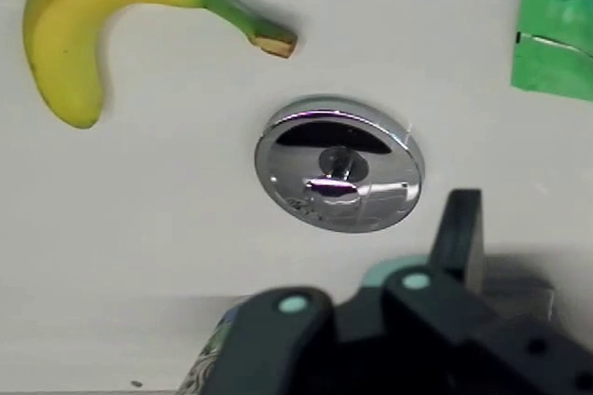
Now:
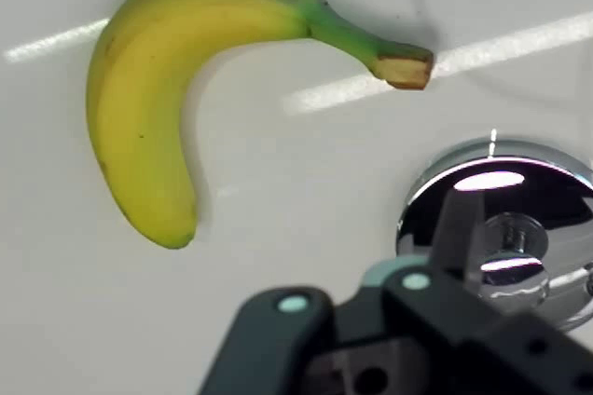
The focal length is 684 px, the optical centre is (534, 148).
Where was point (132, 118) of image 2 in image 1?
[61, 41]
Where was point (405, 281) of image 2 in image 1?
on the gripper
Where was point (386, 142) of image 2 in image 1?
[257, 84]
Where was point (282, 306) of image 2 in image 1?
on the gripper
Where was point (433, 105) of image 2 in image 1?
[294, 67]
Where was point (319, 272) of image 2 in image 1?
[194, 161]
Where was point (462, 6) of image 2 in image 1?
[324, 8]
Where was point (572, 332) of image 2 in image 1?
[381, 231]
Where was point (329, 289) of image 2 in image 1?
[201, 173]
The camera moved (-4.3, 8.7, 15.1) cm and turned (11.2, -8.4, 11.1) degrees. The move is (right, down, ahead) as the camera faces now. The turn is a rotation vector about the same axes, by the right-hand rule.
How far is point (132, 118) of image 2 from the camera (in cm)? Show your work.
Same point in image 1: (61, 41)
Lens distortion: small
Without the rotation = (61, 41) rotated by (-11.2, 8.4, -11.1) degrees = (198, 254)
Disparity in y = 254 - 118 = 136 px
Pixels from centre = 254 - 148 = 106 px
Depth = (focal length * move down - pixels from centre * move ahead) / disparity = (684 * 8.7 - 106 * 15.1) / 136 = (5950.8 - 1600.6) / 136 = 4350.2 / 136 = 32.0 cm
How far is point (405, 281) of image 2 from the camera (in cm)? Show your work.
Same point in image 1: it moves with the camera, so can't triangulate
Depth by eye ≈ 11.4 cm
